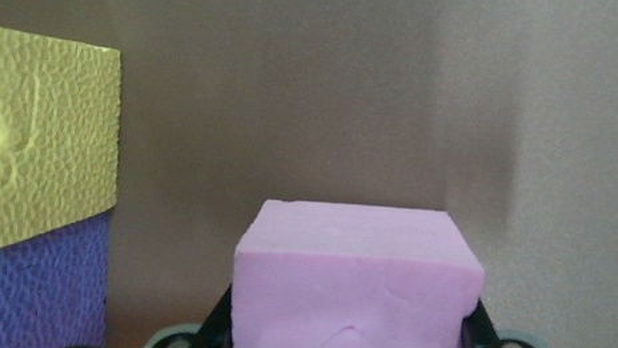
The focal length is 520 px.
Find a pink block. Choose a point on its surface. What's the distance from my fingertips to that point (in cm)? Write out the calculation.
Where the fingertips would meet: pixel (355, 317), depth ≈ 16.4 cm
Pink block: pixel (354, 295), depth ≈ 12.3 cm
Forward = object depth − fingertip depth = 12.3 − 16.4 = -4.1 cm
Right of the fingertips ≈ 0.2 cm
Down from the fingertips ≈ -2.1 cm
Distance = √(forward² + right² + down²) = √((-4.1)² + 0.2² + (-2.1)²) = 4.6 cm
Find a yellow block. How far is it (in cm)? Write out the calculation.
Pixel: (39, 96)
Edges: (39, 36), (39, 234)
Size in pixels = 234 − 36 = 198 px
True size ≈ 5.7 cm
Depth = focal length × true size / size in pixels = 520 × 5.7 / 198 = 15.0 cm
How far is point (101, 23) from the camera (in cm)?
18.7
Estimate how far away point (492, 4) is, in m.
0.18
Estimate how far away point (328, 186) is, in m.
0.19
